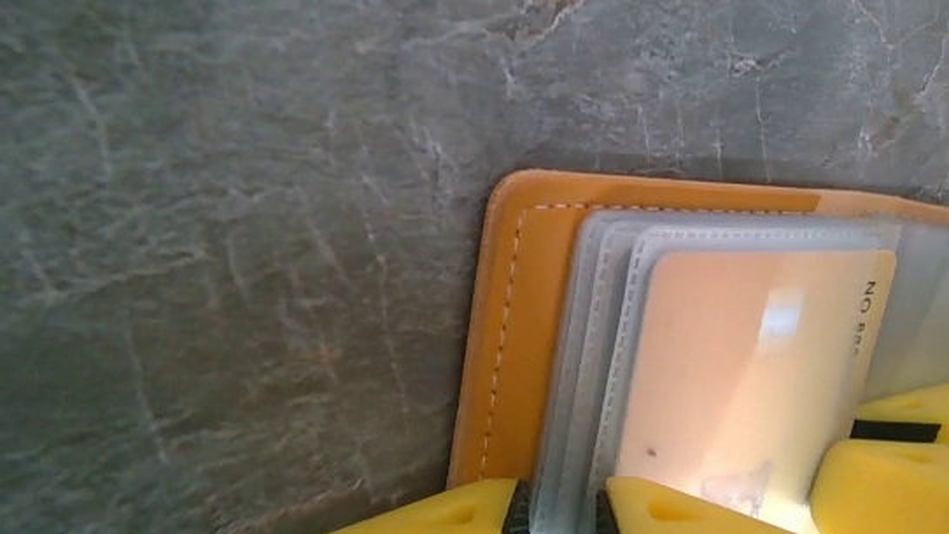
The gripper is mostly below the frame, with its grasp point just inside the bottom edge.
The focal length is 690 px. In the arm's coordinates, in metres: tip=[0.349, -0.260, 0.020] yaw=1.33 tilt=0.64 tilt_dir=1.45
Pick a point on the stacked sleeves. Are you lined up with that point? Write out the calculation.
Stacked sleeves: at (576, 358)
Where the gripper would land if lowered vertically: (558, 508)
Gap right in the image ≈ 0.003 m
Gap up in the image ≈ 0.022 m
Image right, in the arm's axes = (cos(yaw), sin(yaw)) = (cos(1.33), sin(1.33)) = (0.238, 0.971)
Image up, in the arm's axes = (-sin(yaw), cos(yaw)) = (-0.971, 0.238)
Move = gap right × image right + gap up × image up = 0.003 × (0.238, 0.971) + 0.022 × (-0.971, 0.238) = (-0.021, 0.008) m
Target = tip + move = (0.349, -0.260) + (-0.021, 0.008) = (0.328, -0.252) m
Distance to move = √((-0.021)² + 0.008²) = 0.022 m
Lined up (within 0.02 m)? 0.022 ≥ 0.02, so no
